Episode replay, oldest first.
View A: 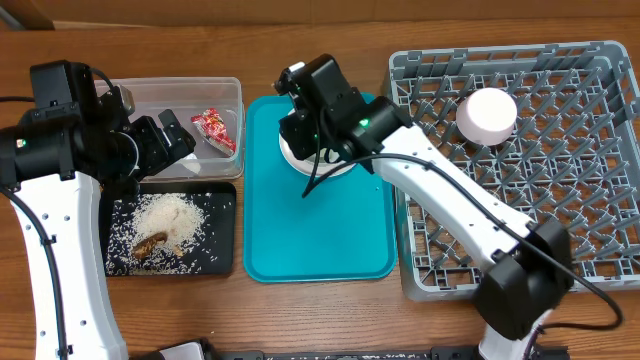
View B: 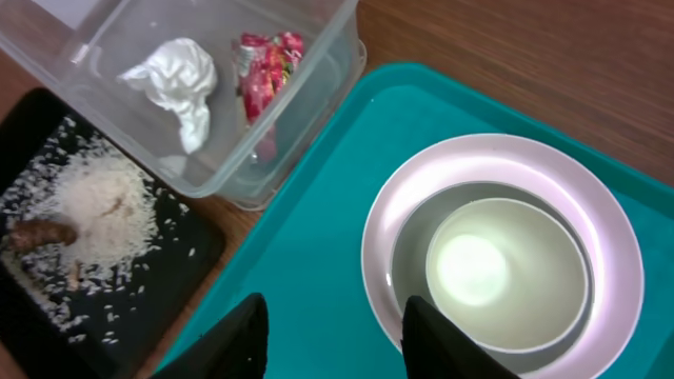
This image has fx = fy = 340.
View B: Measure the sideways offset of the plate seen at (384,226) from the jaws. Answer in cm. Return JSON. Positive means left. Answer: {"left_cm": -4.0}
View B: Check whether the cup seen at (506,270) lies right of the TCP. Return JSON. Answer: {"estimate": true}
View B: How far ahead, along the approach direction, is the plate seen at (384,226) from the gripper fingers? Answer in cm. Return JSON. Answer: {"estimate_cm": 16.4}
